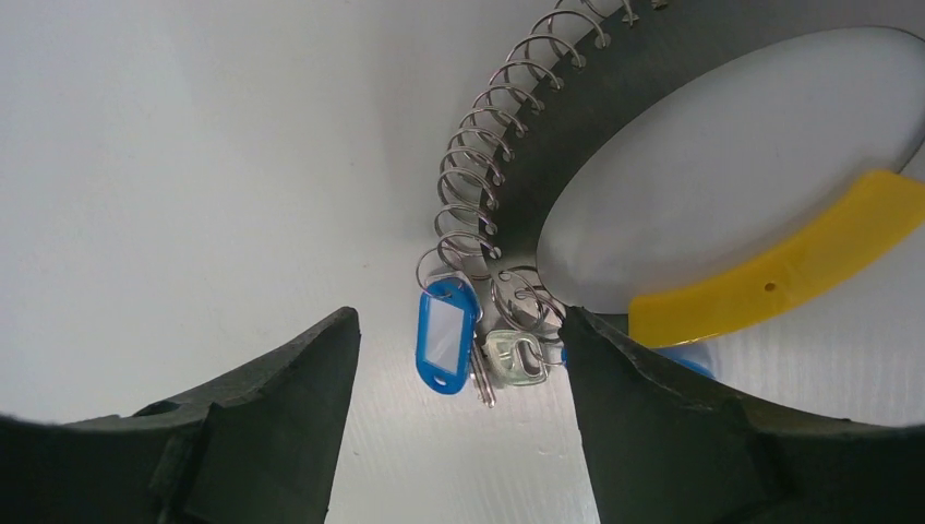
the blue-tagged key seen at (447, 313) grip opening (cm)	2.0
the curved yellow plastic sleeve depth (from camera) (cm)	11.9
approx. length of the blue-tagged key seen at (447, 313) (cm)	4.4
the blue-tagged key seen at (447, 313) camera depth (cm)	16.3
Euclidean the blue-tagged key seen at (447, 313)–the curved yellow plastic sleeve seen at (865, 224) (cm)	12.1
